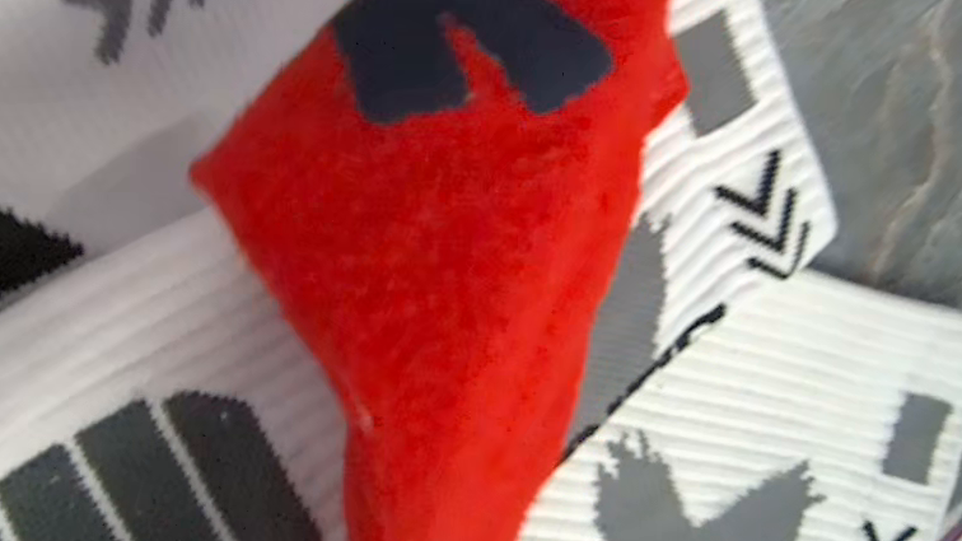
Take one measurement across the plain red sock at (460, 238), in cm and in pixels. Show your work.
True size ≈ 5.7 cm
Opposite edges: (210, 152), (606, 288)
Size in pixels = sqrt((606 - 210)^2 + (288 - 152)^2) = 419 px
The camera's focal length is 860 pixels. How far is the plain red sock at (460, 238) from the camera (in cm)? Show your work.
Depth = focal length * true size / size in pixels = 860 * 5.7 / 419 = 11.7 cm
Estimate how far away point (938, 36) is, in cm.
20.8
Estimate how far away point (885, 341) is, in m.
0.213
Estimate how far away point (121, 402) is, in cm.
14.2
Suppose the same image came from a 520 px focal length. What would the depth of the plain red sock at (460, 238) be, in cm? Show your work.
Depth = focal length * true size / size in pixels = 520 * 5.7 / 419 = 7.1 cm
